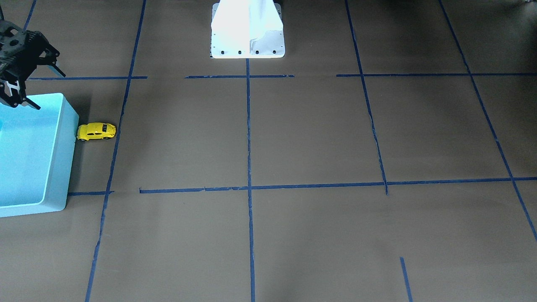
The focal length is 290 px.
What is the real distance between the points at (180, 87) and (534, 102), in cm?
122.4
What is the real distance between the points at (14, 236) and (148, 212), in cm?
33.8
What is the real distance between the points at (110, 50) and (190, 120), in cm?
41.0
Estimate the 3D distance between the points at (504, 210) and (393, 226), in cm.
34.1
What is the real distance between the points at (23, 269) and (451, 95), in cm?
137.0
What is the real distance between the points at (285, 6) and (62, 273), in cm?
113.1
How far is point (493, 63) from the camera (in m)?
1.070
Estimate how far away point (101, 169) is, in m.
0.841
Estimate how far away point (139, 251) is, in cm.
75.3
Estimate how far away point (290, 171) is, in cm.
85.8
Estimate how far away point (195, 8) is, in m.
1.118
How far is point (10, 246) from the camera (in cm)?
74.8
